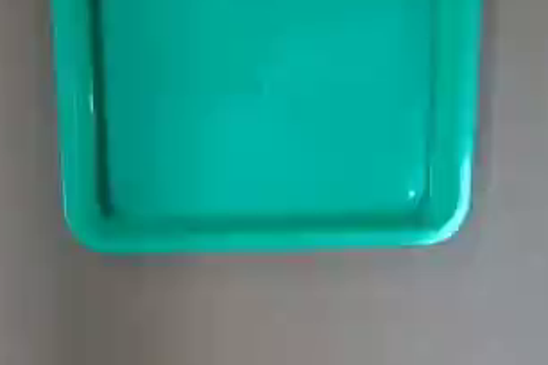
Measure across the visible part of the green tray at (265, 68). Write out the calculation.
Real size ≈ 34.0 cm
Edges: (57, 81), (477, 76)
Size in the image = √((477 - 57)² + (81 - 76)²) = 420 px
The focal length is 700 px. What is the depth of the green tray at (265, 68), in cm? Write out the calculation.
Distance = focal length × real size / size in the image = 700 × 34.0 / 420 = 56.7 cm
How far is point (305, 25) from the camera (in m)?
0.57
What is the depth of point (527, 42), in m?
0.57
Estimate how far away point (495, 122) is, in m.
0.58
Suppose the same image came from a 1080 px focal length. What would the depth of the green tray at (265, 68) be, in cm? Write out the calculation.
Distance = focal length × real size / size in the image = 1080 × 34.0 / 420 = 87.4 cm
